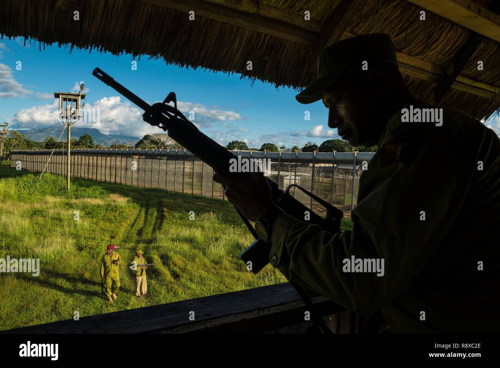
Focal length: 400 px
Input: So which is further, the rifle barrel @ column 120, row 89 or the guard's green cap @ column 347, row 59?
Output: The rifle barrel is the farther one.
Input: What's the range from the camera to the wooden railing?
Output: About 38.5 inches.
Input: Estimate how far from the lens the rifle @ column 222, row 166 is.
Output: Approximately 35.2 inches.
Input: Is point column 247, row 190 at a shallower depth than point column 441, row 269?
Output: No.
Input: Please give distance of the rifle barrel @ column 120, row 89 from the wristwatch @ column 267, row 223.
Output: Estimated: 20.8 inches.
